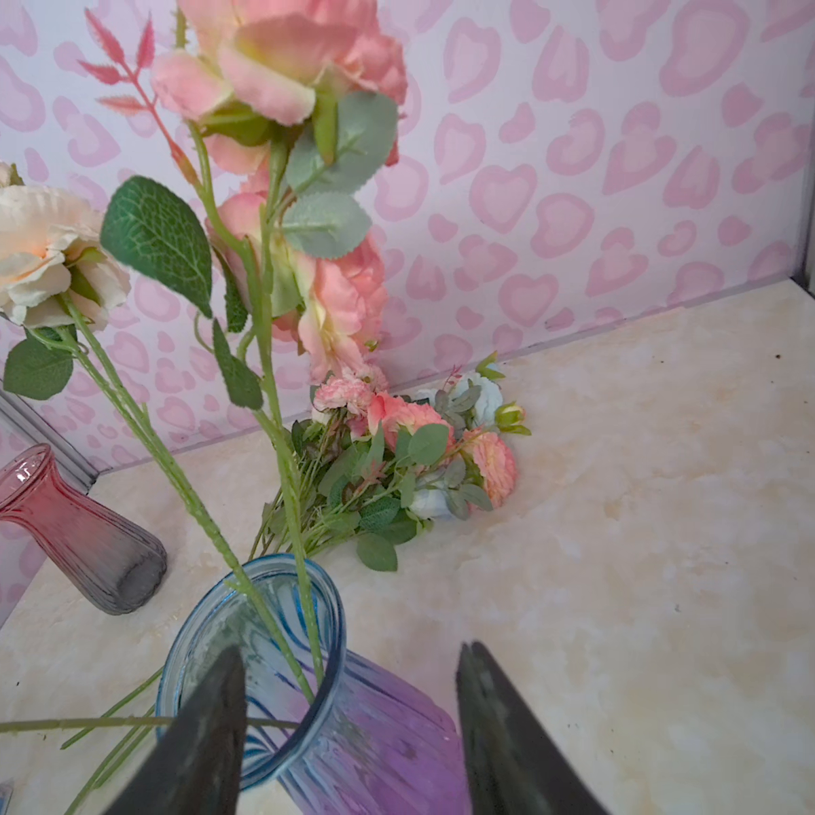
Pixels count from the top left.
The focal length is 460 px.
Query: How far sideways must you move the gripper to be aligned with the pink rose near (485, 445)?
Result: 13.7 cm to the right
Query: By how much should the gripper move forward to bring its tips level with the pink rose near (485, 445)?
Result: 31.7 cm
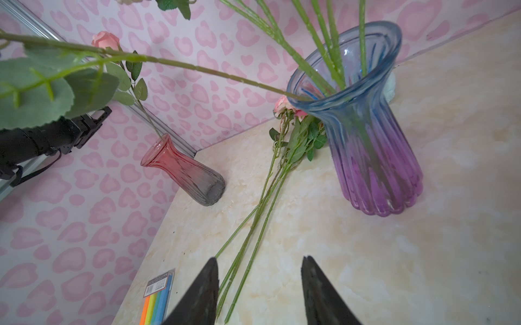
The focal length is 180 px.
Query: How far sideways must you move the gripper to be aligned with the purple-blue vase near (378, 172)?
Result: 14.5 cm to the right
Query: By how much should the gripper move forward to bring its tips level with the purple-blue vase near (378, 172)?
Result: 12.6 cm
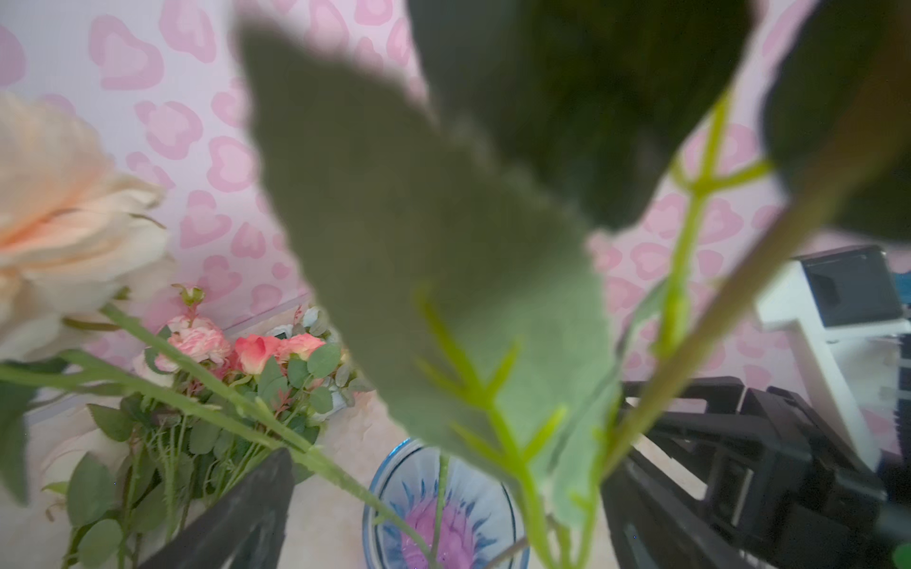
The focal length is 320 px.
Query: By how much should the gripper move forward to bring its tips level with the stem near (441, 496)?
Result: 8.0 cm
